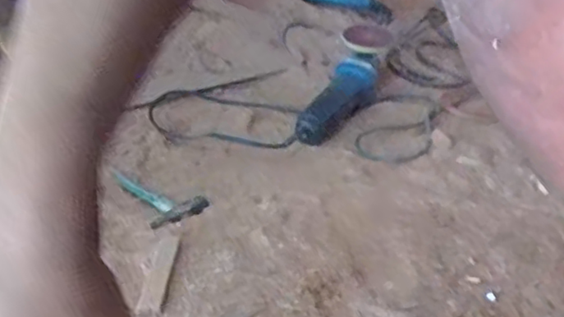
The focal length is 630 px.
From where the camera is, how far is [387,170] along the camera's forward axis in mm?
897

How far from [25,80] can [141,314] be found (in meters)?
0.454

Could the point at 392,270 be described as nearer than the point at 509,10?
No

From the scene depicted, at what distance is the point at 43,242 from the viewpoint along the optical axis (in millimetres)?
218

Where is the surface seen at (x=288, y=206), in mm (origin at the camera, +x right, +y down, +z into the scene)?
(8, 62, 816)

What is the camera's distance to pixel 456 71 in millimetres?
1216

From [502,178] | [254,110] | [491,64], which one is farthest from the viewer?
[254,110]

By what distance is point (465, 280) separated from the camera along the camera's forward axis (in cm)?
72.5

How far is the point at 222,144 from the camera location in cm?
93.3

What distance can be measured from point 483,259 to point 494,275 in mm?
26

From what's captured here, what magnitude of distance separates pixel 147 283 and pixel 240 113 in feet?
1.336

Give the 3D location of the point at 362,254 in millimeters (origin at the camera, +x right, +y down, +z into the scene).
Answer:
(94, 112, 739)

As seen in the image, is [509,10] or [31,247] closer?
[31,247]

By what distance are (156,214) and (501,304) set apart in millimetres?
414

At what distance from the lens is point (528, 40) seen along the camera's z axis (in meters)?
0.283

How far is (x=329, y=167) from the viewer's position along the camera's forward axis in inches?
35.61

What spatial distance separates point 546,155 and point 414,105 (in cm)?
76.1

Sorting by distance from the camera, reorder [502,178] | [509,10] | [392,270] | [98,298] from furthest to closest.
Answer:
[502,178], [392,270], [509,10], [98,298]

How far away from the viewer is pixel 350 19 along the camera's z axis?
128.6cm

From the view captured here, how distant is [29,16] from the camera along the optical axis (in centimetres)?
23.0

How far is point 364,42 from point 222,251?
481 mm

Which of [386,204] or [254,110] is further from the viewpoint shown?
[254,110]

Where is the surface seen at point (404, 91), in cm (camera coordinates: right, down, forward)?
(21.8, -11.9, 112.1)
